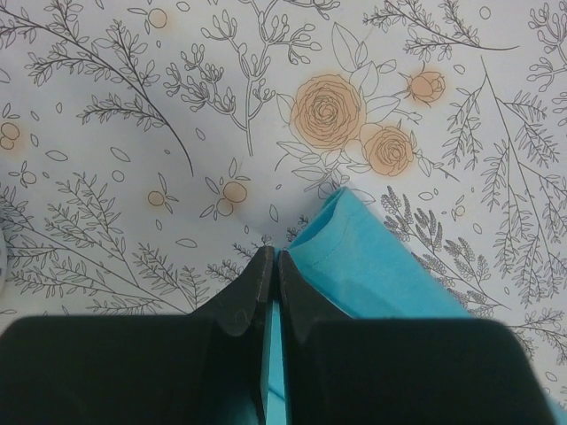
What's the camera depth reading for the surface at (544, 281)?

Somewhere near 8.5 in.

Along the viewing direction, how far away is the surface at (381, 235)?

Looks like 7.7 in.

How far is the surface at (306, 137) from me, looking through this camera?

Looks like 7.4 in.

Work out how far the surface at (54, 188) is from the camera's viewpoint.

Depth: 7.1 in.

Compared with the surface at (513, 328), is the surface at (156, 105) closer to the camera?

yes

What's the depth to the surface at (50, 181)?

It's about 7.1 in away.

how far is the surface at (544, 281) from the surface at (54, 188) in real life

My estimate is 11.5 in.

